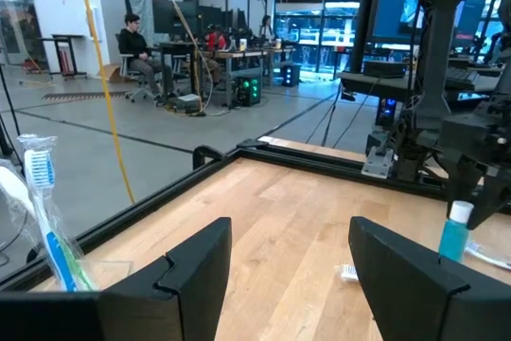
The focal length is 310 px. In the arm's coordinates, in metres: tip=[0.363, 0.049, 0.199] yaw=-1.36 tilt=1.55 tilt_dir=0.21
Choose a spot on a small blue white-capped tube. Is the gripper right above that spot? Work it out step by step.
Small blue white-capped tube: at (454, 236)
Where the gripper would land: below the picture
Error right in the picture ≈ 0.238 m
Error up in the picture ≈ 0.227 m
Picture right, in the arm's axes = (cos(yaw), sin(yaw)) = (cos(-1.36), sin(-1.36)) = (0.209, -0.978)
Picture up, in the arm's axes = (-sin(yaw), cos(yaw)) = (0.978, 0.209)
Move = error right · picture right + error up · picture up = 0.238 · (0.209, -0.978) + 0.227 · (0.978, 0.209) = (0.272, -0.185) m
Goal = tip + move = (0.363, 0.049) + (0.272, -0.185) = (0.635, -0.136) m
Length of the move = √(0.272² + (-0.185)²) = 0.329 m
Lined up (within 0.02 m)? 0.329 ≥ 0.02, so no
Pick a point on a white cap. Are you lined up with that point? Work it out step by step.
White cap: at (461, 209)
Where the gripper would land: below the picture
Error right in the picture ≈ 0.236 m
Error up in the picture ≈ 0.229 m
Picture right, in the arm's axes = (cos(yaw), sin(yaw)) = (cos(-1.36), sin(-1.36)) = (0.209, -0.978)
Picture up, in the arm's axes = (-sin(yaw), cos(yaw)) = (0.978, 0.209)
Move = error right · picture right + error up · picture up = 0.236 · (0.209, -0.978) + 0.229 · (0.978, 0.209) = (0.273, -0.183) m
Goal = tip + move = (0.363, 0.049) + (0.273, -0.183) = (0.636, -0.134) m
Length of the move = √(0.273² + (-0.183)²) = 0.329 m
Lined up (within 0.02 m)? 0.329 ≥ 0.02, so no
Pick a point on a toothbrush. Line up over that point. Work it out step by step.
Toothbrush: at (38, 162)
Where the gripper would land: below the picture
Error right in the picture ≈ -0.174 m
Error up in the picture ≈ 0.118 m
Picture right, in the arm's axes = (cos(yaw), sin(yaw)) = (cos(-1.36), sin(-1.36)) = (0.209, -0.978)
Picture up, in the arm's axes = (-sin(yaw), cos(yaw)) = (0.978, 0.209)
Move = error right · picture right + error up · picture up = -0.174 · (0.209, -0.978) + 0.118 · (0.978, 0.209) = (0.079, 0.195) m
Goal = tip + move = (0.363, 0.049) + (0.079, 0.195) = (0.442, 0.244) m
Length of the move = √(0.079² + 0.195²) = 0.210 m
Already lined up (within 0.02 m)? 0.210 ≥ 0.02, so no
